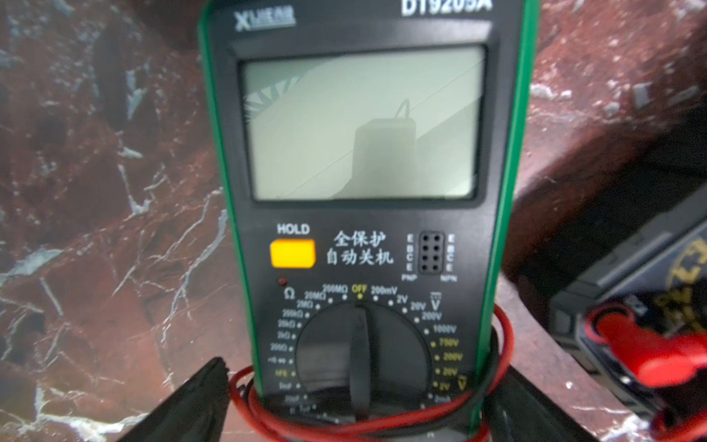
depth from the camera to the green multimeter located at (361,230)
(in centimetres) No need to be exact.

7 cm

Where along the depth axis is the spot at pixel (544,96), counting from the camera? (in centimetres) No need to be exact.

9 cm

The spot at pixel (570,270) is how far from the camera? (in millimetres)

78 mm

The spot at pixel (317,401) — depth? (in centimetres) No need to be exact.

9 cm

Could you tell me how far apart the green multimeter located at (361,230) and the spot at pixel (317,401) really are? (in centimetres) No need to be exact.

6 cm

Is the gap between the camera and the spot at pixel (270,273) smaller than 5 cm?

no

